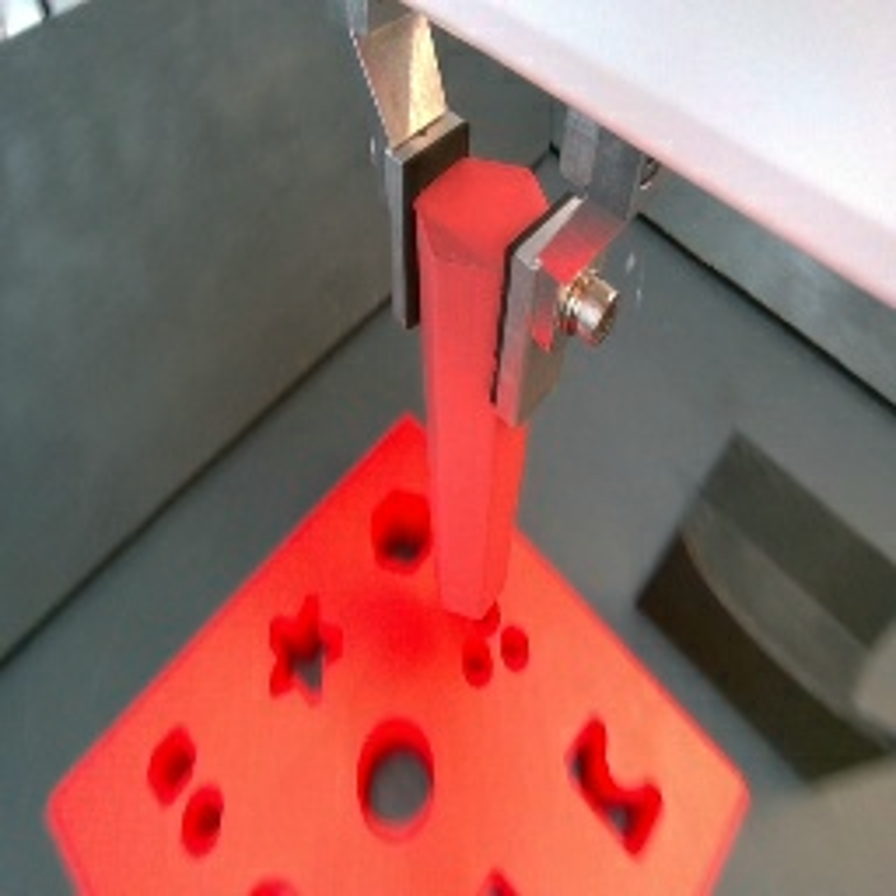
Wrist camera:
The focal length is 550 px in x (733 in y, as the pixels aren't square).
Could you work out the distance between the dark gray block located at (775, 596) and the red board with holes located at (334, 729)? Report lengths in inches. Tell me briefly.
Best guess: 10.6 inches.
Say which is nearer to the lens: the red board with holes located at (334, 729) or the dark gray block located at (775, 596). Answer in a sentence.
I'd say the red board with holes.
